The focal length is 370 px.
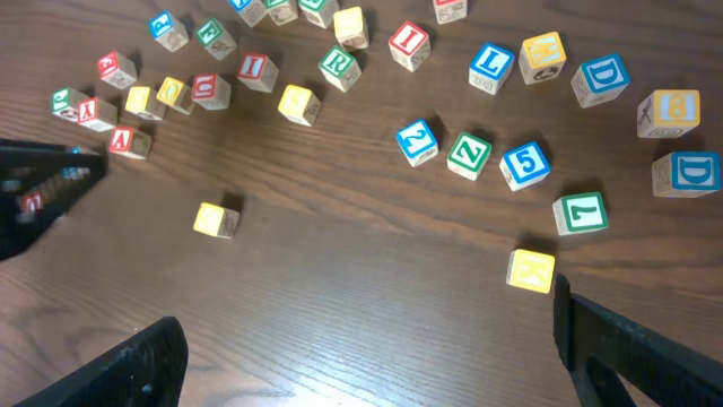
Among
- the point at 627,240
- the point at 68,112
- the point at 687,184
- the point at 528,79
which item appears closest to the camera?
the point at 687,184

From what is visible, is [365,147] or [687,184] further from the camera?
[365,147]

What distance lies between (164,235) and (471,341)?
358 millimetres

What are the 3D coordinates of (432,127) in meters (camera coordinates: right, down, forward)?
(0.075, -0.075, 0.372)

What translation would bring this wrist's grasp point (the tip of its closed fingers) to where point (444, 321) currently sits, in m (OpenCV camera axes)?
(0.080, 0.075, 0.241)

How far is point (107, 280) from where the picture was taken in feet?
1.452

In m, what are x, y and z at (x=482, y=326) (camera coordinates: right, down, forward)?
(0.112, 0.112, 0.327)

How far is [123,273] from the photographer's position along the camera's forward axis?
0.439m

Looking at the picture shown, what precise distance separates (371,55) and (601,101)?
0.754 ft

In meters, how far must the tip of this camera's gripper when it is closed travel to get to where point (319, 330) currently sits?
0.288

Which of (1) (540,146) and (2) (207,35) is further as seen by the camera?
(2) (207,35)

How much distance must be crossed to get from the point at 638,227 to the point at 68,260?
63.2 cm

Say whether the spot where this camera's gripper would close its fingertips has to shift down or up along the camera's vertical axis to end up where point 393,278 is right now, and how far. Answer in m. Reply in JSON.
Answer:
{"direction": "down", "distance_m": 0.040}

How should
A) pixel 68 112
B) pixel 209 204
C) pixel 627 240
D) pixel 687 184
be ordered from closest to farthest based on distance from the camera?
pixel 687 184, pixel 627 240, pixel 209 204, pixel 68 112

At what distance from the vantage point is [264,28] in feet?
1.469

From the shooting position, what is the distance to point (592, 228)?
29.3cm

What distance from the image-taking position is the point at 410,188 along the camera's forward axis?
0.367 meters

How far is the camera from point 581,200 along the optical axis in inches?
11.68

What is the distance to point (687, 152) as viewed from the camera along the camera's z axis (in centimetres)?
31.0

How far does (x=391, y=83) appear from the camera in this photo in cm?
39.2

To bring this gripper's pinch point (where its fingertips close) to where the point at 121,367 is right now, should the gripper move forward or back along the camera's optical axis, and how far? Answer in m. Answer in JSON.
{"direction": "back", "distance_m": 0.023}

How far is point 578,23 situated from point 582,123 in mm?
103

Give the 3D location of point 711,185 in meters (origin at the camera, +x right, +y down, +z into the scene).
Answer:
(0.268, -0.012, 0.276)

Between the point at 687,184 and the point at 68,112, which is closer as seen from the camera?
the point at 687,184

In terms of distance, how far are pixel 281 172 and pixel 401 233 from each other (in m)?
0.149

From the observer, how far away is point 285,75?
428mm

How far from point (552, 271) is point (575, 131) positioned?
131mm
